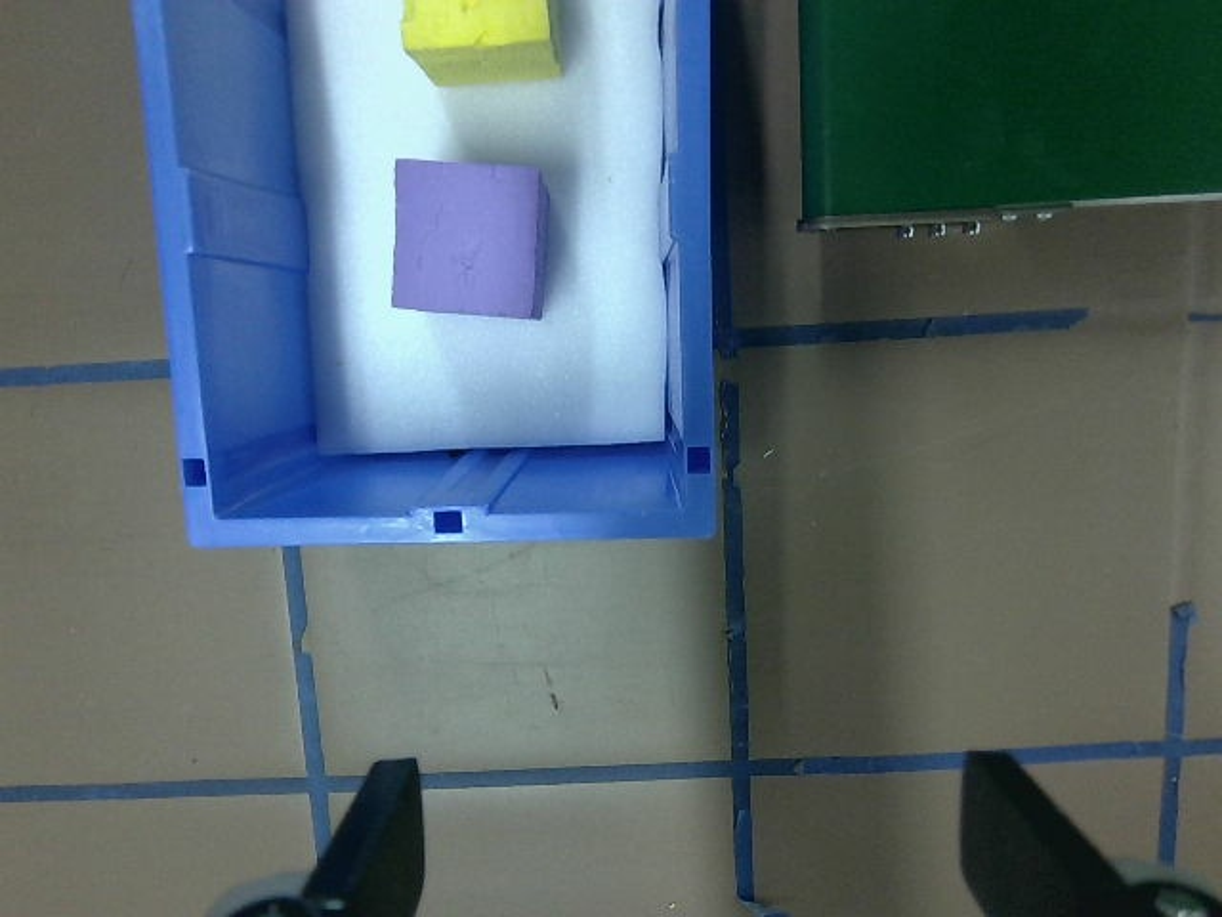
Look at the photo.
The span of the purple block seen at [468, 218] from edge to edge is 6.1 centimetres.
